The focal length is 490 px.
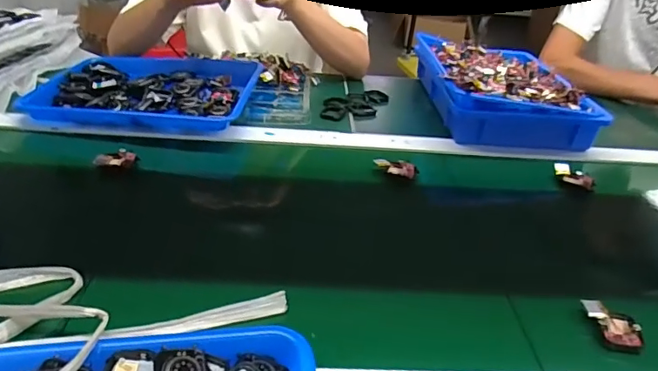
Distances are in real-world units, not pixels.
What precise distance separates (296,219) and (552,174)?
0.662m

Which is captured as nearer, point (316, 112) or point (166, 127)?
point (166, 127)

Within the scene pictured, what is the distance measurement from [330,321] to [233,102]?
0.357 m

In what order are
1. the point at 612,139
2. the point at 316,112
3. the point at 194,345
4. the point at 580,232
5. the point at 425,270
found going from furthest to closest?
the point at 425,270 → the point at 580,232 → the point at 612,139 → the point at 316,112 → the point at 194,345

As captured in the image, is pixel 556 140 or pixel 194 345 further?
pixel 556 140

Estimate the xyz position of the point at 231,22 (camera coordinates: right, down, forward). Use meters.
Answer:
(-0.199, -0.334, 1.012)

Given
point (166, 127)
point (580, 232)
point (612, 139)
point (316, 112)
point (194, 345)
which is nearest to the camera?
point (194, 345)

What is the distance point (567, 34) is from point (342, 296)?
0.740 metres

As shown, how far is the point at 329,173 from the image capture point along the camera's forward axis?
3.335 feet

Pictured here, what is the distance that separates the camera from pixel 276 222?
1.229 meters

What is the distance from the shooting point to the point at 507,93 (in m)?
0.728

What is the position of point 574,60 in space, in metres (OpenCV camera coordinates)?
(0.517, -0.263, 1.039)

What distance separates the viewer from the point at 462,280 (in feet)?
4.456

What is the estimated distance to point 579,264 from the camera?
4.001ft

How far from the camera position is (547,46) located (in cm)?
105.7

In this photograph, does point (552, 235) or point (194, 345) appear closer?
point (194, 345)

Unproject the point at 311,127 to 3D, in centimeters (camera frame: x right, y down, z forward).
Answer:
(-2.8, -9.1, 77.8)

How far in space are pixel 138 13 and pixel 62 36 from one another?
17.8 cm

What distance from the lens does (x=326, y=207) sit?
120.4 centimetres

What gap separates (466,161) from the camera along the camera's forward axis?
0.767 metres

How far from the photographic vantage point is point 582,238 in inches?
47.68

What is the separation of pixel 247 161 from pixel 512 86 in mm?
496

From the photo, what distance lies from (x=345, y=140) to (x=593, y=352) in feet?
1.400
